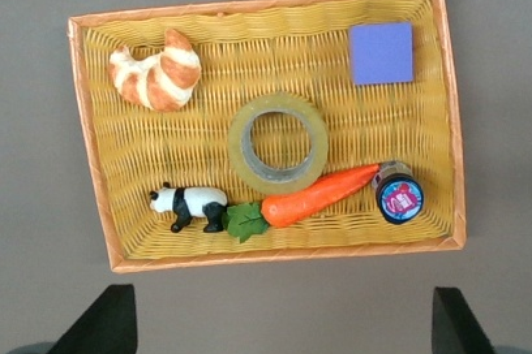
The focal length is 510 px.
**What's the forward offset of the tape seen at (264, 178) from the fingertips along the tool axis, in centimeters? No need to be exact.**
39

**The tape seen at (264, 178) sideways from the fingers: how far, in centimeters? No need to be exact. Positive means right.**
-5

